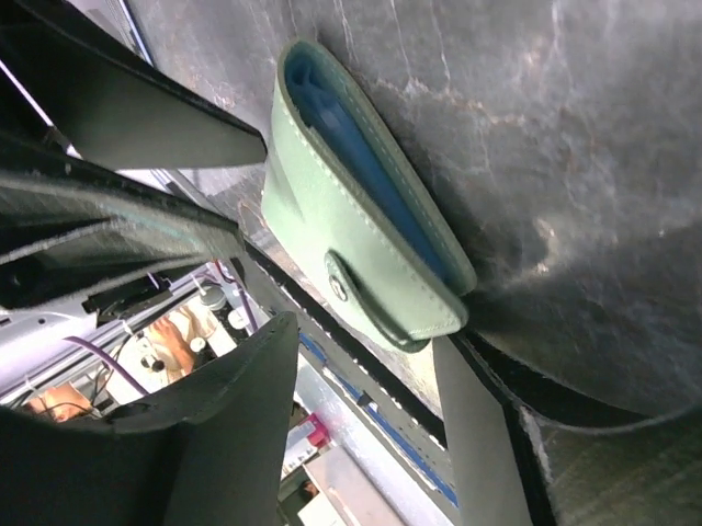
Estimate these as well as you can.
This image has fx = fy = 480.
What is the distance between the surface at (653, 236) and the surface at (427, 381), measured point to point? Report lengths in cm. 14.4
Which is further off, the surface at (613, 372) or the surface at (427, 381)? surface at (427, 381)
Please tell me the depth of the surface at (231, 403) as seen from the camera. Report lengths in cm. 7.9
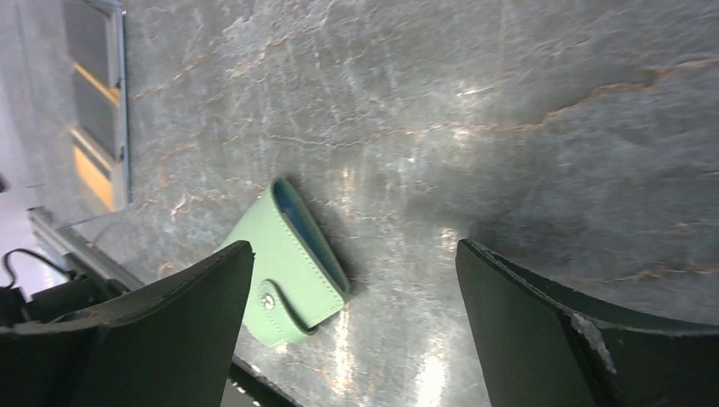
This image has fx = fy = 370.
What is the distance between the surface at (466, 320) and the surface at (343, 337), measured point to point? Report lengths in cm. 8.2
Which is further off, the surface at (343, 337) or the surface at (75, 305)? surface at (75, 305)
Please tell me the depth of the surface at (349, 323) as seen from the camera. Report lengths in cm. 20.9
